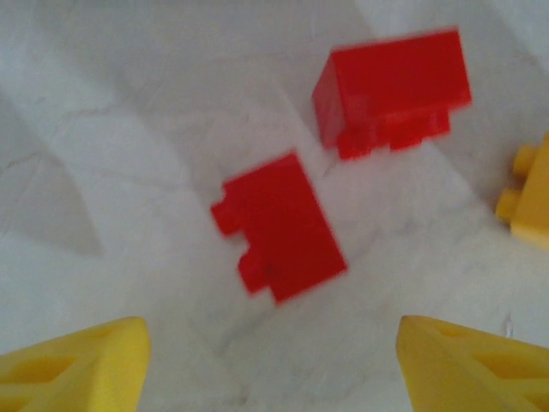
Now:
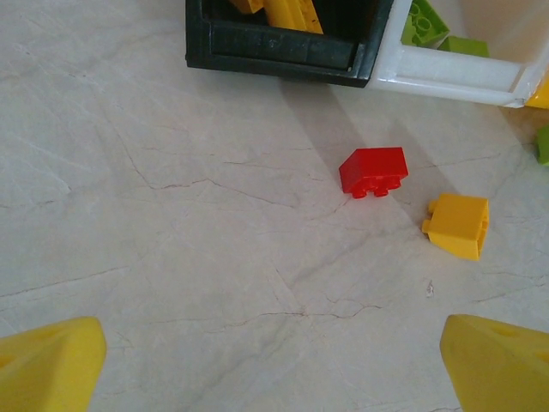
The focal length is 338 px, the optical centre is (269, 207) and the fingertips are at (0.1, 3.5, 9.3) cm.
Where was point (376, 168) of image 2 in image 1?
[390, 94]
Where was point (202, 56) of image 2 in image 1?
out of view
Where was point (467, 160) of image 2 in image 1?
out of view
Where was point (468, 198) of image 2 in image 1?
out of view
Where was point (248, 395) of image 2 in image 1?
out of view
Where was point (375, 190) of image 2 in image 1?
[390, 141]
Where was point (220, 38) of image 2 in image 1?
out of view
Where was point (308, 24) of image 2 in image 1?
out of view
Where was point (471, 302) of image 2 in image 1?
out of view
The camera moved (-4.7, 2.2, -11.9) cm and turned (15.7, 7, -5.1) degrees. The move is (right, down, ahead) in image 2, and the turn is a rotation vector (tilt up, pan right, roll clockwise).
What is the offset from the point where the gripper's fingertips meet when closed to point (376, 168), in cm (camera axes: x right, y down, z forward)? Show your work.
Match in image 1: (390, 94)
Lens distortion: small
Without the rotation = (390, 94) rotated by (-15.7, -7, 5.1) degrees = (345, 201)
Shift in y = 201 − 168 = 33 px
Pixels from centre = 201 − 207 = -6 px
Depth = (focal length × move down − pixels from centre × move ahead) ÷ shift = (338 × 2.2 − (-6) × (-11.9)) ÷ 33 = (743.6 − 71.4) ÷ 33 = 672.2 ÷ 33 = 20.4 cm
Right of the camera = (x − centre x) × depth ÷ focal length = (376 − 269) × 20.4 ÷ 338 = 6.5 cm
Down from the camera = (y − centre y) × depth ÷ focal length = (168 − 207) × 20.4 ÷ 338 = -2.4 cm
Offset = (right, down, depth) − fingertips = (6.5, -2.4, 20.4) − (0.1, 3.5, 9.3) = (6.4, -5.9, 11.1) cm
Would the fingertips close on that exact spot? no
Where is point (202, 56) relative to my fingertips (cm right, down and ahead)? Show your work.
Match in image 1: out of view, so can't triangulate
Depth ≈ 20.6 cm
Right of the camera = (x − centre x) × depth ÷ focal length = (202 − 269) × 20.6 ÷ 338 = -4.1 cm
Down from the camera = (y − centre y) × depth ÷ focal length = (56 − 207) × 20.6 ÷ 338 = -9.2 cm
Offset = (right, down, depth) − fingertips = (-4.1, -9.2, 20.6) − (0.1, 3.5, 9.3) = (-4.2, -12.7, 11.3) cm
Would the fingertips close on that exact spot? no
